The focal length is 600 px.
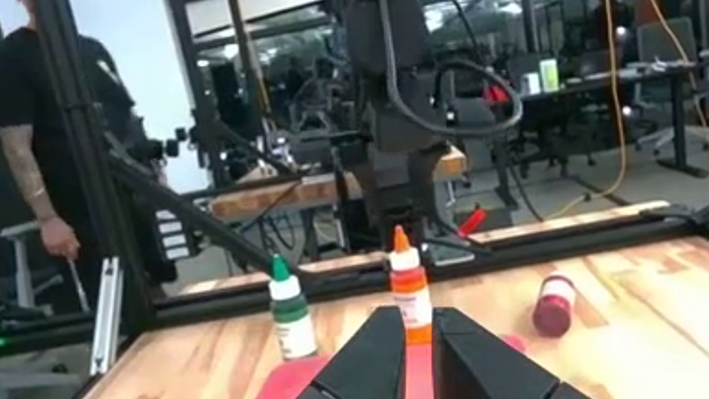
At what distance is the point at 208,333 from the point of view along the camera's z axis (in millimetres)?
740

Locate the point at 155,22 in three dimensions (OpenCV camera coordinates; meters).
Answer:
(-1.176, -1.037, 3.626)

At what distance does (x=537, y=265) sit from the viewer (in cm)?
74.6

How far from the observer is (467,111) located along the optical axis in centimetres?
54.9

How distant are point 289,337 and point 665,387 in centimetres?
32.3

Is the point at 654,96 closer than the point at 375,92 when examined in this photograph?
No

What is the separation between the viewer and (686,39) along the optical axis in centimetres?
446.8

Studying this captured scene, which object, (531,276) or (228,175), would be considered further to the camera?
(228,175)

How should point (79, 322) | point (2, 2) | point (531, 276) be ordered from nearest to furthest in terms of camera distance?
point (531, 276) < point (79, 322) < point (2, 2)

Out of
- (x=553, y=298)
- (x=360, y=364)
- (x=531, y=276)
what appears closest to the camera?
(x=360, y=364)

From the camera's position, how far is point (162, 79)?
362.5 centimetres

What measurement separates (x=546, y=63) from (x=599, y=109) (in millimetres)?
678

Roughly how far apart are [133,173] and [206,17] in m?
3.481

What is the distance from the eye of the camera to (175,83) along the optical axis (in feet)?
11.917

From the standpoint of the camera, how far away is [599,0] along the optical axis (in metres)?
4.595

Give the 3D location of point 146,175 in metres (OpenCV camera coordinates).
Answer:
(-0.260, -0.029, 0.757)

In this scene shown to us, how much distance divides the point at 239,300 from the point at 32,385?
7.681 feet

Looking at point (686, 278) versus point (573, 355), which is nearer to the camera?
point (573, 355)

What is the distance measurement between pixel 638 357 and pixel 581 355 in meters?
0.046

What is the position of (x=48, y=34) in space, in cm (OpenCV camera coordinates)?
(-35.7, -19.2, 71.6)

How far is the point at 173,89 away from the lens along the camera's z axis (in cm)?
363.1

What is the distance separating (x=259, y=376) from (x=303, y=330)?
74mm

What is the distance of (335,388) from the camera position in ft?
0.237
